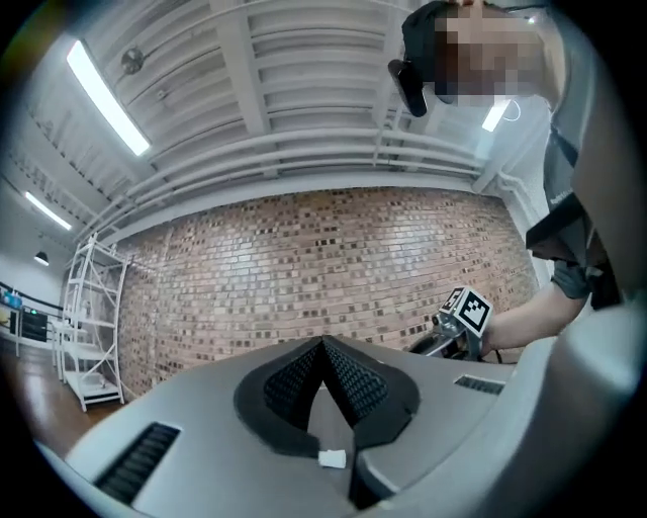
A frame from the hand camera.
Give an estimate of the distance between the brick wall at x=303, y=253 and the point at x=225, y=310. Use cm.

78.3 cm

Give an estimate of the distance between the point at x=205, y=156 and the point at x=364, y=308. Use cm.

192.1 cm

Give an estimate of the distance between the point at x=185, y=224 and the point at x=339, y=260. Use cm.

179.5 cm

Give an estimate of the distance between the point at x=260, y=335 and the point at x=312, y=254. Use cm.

73.8 cm

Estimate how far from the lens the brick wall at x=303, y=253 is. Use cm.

123.4 cm

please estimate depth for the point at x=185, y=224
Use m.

1.411 m

